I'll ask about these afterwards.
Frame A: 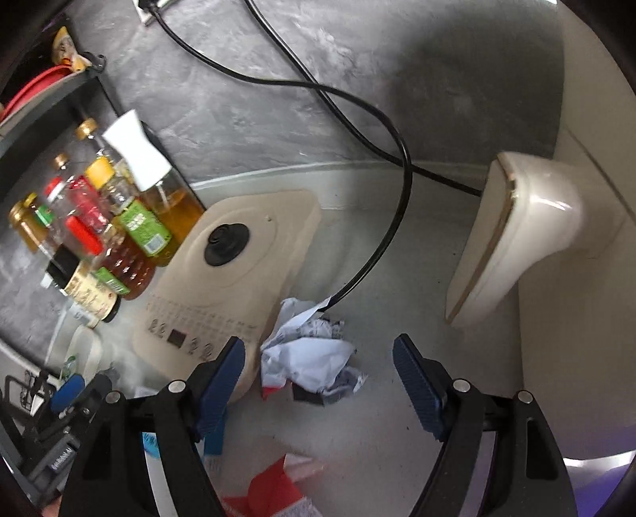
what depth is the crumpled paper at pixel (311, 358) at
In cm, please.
12.5
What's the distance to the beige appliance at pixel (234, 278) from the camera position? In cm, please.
20.8
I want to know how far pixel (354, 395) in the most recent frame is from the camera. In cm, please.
15.0
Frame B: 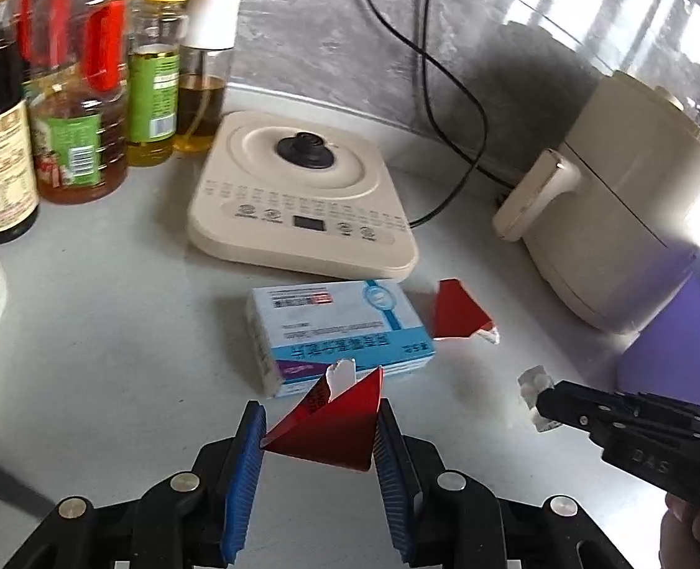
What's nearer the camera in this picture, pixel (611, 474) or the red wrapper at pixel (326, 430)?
red wrapper at pixel (326, 430)
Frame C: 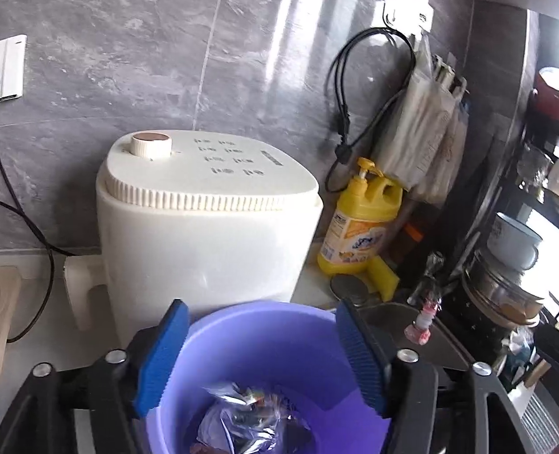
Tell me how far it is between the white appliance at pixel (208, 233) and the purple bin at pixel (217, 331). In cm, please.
7.8
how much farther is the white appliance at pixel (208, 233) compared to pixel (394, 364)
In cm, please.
10.4
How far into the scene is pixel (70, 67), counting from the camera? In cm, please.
22.6
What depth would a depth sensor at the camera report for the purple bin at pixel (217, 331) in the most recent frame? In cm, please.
19.5
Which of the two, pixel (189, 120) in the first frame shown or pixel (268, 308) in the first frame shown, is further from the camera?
pixel (189, 120) in the first frame shown
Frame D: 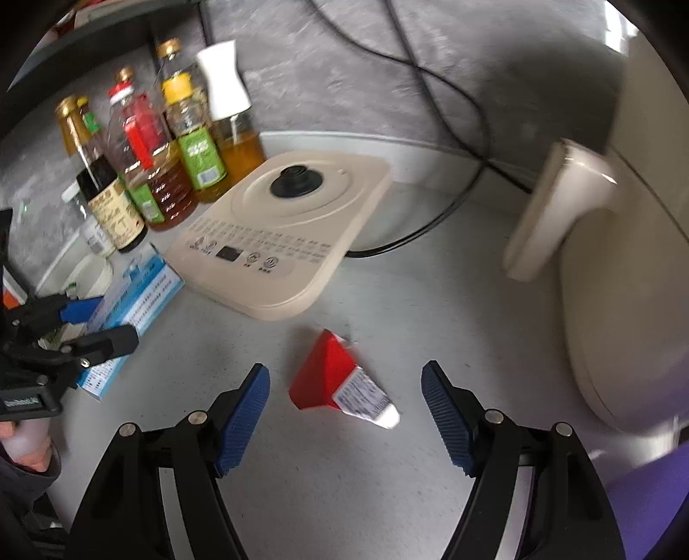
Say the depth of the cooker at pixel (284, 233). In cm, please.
20.9
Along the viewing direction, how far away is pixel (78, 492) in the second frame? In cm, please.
12.3
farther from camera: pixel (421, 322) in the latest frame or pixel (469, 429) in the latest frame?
pixel (421, 322) in the latest frame
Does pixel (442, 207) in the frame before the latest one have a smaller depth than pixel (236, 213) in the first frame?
no
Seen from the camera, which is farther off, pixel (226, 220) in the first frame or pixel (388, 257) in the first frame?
pixel (226, 220) in the first frame
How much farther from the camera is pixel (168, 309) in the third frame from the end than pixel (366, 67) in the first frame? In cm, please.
6.9
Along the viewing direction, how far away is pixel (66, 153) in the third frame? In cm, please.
28.2
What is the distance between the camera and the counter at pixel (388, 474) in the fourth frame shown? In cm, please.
12.2
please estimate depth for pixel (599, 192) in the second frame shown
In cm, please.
31.9
